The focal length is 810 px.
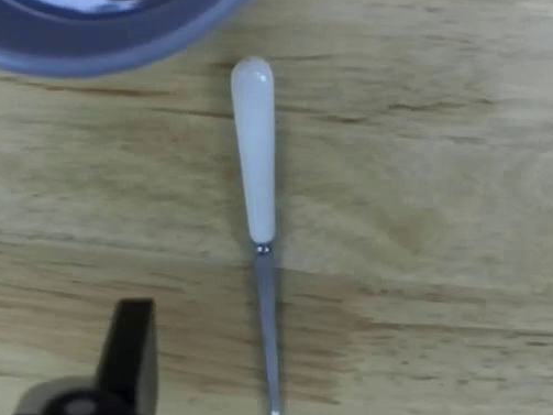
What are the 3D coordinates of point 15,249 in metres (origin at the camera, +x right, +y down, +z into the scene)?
(-0.090, 0.014, 0.271)

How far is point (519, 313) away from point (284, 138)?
0.350 feet

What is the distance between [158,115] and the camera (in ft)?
0.859

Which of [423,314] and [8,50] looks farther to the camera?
[423,314]

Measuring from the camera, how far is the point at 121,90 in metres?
0.259

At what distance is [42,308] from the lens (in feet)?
0.914

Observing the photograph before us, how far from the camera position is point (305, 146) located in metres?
0.269

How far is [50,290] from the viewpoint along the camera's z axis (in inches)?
10.90

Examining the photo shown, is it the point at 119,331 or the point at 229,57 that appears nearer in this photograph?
the point at 119,331

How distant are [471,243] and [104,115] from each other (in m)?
0.132

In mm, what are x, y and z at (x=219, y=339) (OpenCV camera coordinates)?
(-21, 48, 287)

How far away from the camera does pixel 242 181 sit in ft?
0.871

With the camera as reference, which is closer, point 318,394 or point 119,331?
point 119,331

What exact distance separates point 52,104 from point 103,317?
0.252 feet

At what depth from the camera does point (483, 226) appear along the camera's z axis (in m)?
0.282

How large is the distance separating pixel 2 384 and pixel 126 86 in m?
0.119

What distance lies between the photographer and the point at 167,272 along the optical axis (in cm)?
27.8

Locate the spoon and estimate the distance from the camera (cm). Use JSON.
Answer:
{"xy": [264, 260], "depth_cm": 27.4}
